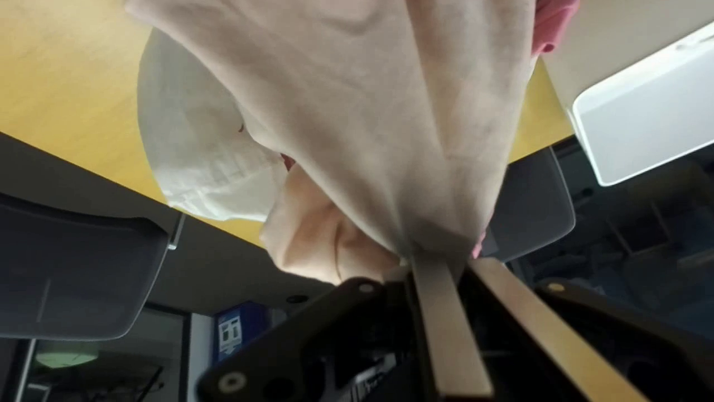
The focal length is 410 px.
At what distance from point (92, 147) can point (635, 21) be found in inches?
32.04

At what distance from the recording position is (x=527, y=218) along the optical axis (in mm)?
938

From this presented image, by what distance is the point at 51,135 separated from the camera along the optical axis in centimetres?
64.3

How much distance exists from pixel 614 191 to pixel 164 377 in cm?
389.1

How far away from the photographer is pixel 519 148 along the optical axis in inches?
33.74

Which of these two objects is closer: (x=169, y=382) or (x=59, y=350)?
(x=59, y=350)

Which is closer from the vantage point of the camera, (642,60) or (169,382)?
(642,60)

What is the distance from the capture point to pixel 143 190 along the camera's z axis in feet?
2.596

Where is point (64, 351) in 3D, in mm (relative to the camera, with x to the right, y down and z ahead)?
(-2158, 1085, 2997)

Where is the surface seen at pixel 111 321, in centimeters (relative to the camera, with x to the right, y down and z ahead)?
(-53.2, 25.4, 88.0)

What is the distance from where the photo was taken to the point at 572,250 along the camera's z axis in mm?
2772

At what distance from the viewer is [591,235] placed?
2678mm

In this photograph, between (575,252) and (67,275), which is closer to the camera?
(67,275)

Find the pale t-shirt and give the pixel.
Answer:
[374,106]

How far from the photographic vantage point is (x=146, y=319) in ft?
9.481

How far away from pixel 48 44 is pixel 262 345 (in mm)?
619

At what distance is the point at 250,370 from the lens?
8.4 cm

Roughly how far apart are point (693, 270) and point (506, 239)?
7.222 feet
